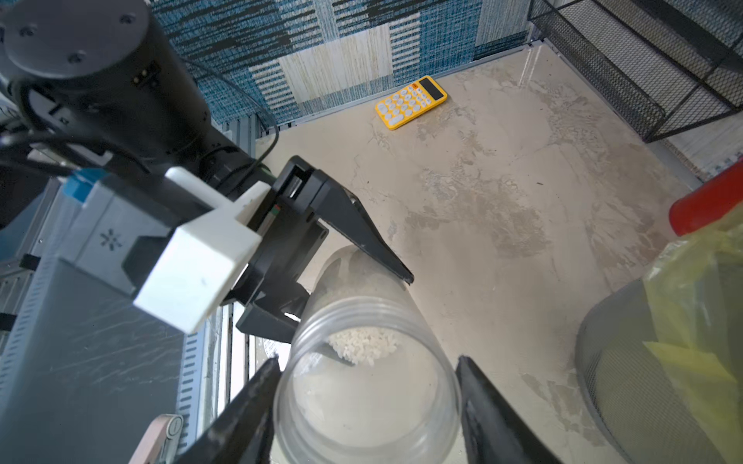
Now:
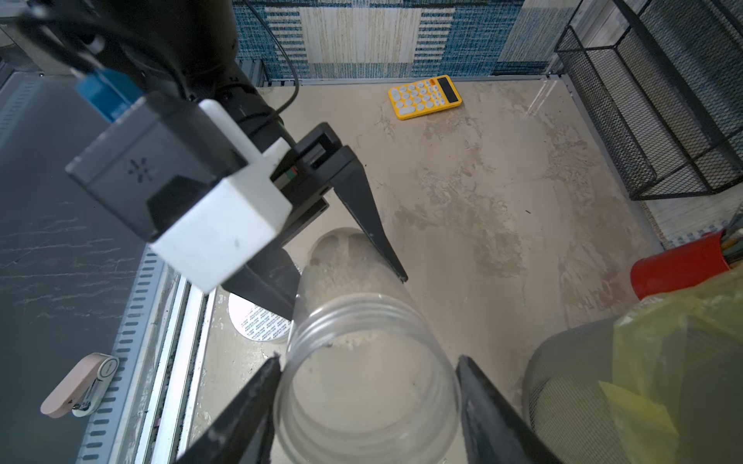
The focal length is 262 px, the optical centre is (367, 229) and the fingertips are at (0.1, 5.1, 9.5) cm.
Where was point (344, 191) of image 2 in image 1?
[326, 212]
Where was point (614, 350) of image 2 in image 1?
[650, 306]
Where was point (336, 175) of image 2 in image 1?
[314, 199]
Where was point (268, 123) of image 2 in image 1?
[252, 172]
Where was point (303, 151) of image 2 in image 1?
[282, 187]
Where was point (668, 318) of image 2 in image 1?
[695, 259]
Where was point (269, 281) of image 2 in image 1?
[280, 316]
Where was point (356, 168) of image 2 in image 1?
[331, 187]
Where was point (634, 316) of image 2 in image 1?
[662, 265]
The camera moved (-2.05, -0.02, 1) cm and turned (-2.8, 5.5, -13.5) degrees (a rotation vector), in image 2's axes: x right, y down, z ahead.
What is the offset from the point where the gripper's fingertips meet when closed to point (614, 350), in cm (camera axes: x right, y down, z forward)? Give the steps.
Match in image 1: (650, 306)
Lens distortion: small
With the camera's turn undone = (650, 306) rotated by (2.8, -5.5, 13.5) degrees = (576, 341)
Parallax in x = 576 - 614 = -38 px
Pixels from centre = 576 - 367 = 209 px
Depth = (focal length * move right - pixels from centre * move ahead) / parallax = (262 * (-2.05) - 209 * 1) / (-38) = (-537.1 - 209) / (-38) = -746.1 / (-38) = 19.6 cm
Right of the camera ≈ 18.6 cm
Down from the camera ≈ 8.5 cm
From the fingertips = (right, down, depth) - fingertips = (18.6, 8.5, 19.6) - (0.1, 5.1, 9.5) = (18.5, 3.4, 10.1) cm
Between the fingers? no
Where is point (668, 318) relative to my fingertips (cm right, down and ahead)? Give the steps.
Match in image 1: (695, 259)
Lens distortion: small
With the camera's turn undone = (695, 259) rotated by (2.8, -5.5, 13.5) degrees = (622, 308)
Parallax in x = 622 - 668 = -46 px
Pixels from centre = 622 - 367 = 255 px
Depth = (focal length * move right - pixels from centre * move ahead) / parallax = (262 * (-2.05) - 255 * 1) / (-46) = (-537.1 - 255) / (-46) = -792.1 / (-46) = 17.2 cm
Right of the camera ≈ 19.9 cm
Down from the camera ≈ 5.5 cm
From the fingertips = (right, down, depth) - fingertips = (19.9, 5.5, 17.2) - (0.1, 5.1, 9.5) = (19.8, 0.4, 7.7) cm
Between the fingers? no
